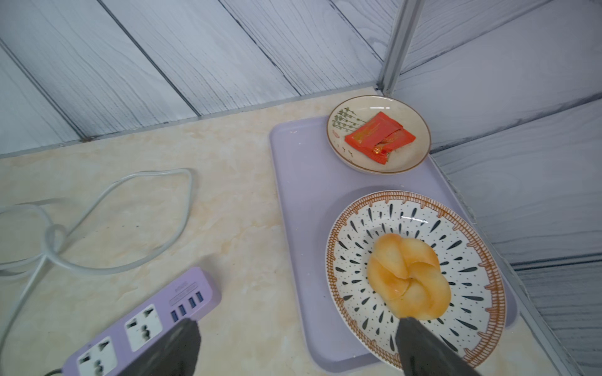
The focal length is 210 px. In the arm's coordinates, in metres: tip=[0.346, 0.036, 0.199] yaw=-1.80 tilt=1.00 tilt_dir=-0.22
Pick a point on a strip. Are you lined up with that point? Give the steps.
Strip: pixel (143, 325)
Spot straight below the gripper: (303, 326)
Error right in the picture: about -0.175 m
Error up in the picture: about -0.001 m
Picture right, in the arm's axes = (cos(yaw), sin(yaw)) = (cos(-1.80), sin(-1.80)) = (-0.227, -0.974)
Picture up, in the arm's axes = (-sin(yaw), cos(yaw)) = (0.974, -0.227)
Move = error right * picture right + error up * picture up = -0.175 * (-0.227, -0.974) + (-0.001) * (0.974, -0.227) = (0.039, 0.171) m
Target = tip + move = (0.346, 0.036) + (0.039, 0.171) = (0.385, 0.207) m
Length of the move = sqrt(0.039^2 + 0.171^2) = 0.175 m
Lined up (within 0.02 m)? 0.175 >= 0.02, so no
